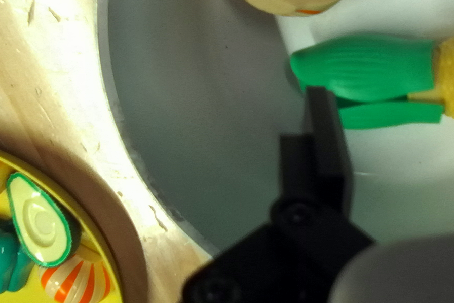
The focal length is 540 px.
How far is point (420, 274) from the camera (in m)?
0.072
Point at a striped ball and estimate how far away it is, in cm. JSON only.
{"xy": [75, 282], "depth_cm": 36.2}
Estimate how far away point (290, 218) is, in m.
0.102
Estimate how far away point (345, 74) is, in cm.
21.0
